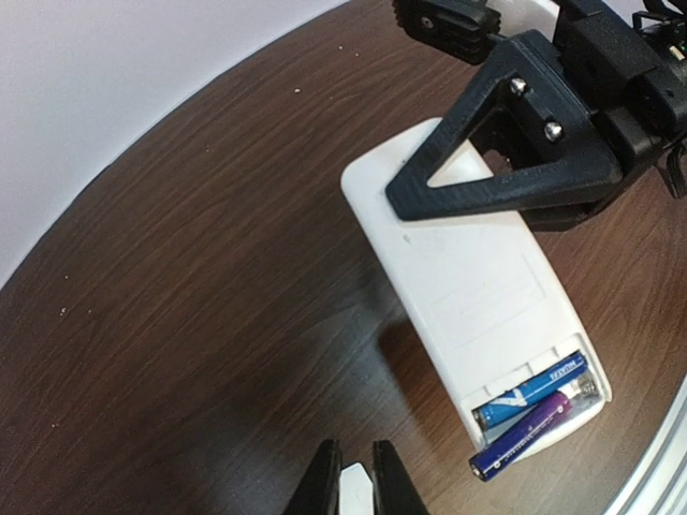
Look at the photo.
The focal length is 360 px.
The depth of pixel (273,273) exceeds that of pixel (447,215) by 7.8 inches.
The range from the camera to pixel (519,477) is 8.5 inches.
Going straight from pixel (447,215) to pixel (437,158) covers 0.8 inches.
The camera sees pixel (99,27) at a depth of 13.3 inches.
